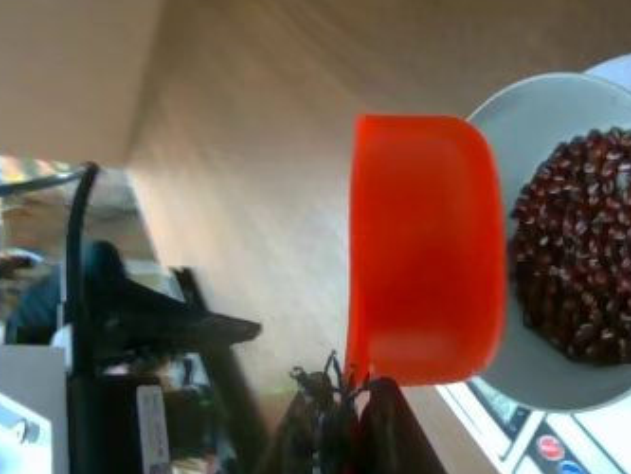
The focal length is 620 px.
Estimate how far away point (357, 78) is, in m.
0.479
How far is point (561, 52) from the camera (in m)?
0.324
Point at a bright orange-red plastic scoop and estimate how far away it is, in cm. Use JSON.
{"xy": [427, 232], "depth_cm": 11.6}
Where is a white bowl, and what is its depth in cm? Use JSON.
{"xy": [561, 105], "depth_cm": 24.3}
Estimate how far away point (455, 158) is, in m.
0.124
